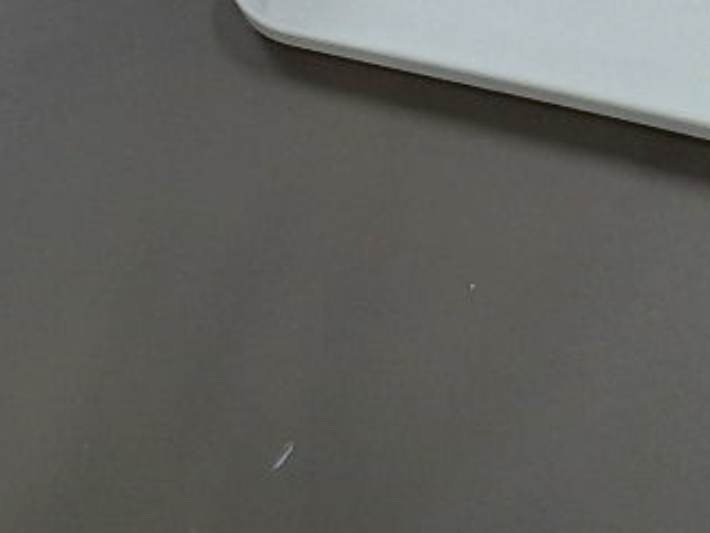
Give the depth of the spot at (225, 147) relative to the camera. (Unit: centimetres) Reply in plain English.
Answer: The z-distance from the camera to the spot at (225, 147) is 34.7 centimetres.
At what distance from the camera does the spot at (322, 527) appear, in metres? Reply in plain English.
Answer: The spot at (322, 527) appears at a camera distance of 0.279 metres.
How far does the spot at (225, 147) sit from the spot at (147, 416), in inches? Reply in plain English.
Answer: The real-world distance between the spot at (147, 416) and the spot at (225, 147) is approximately 3.9 inches.
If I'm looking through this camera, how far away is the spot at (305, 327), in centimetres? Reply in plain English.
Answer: The spot at (305, 327) is at a depth of 31.0 centimetres.
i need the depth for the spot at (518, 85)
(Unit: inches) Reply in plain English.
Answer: The camera is separated from the spot at (518, 85) by 13.4 inches.
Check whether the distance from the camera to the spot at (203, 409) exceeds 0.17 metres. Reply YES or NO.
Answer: YES
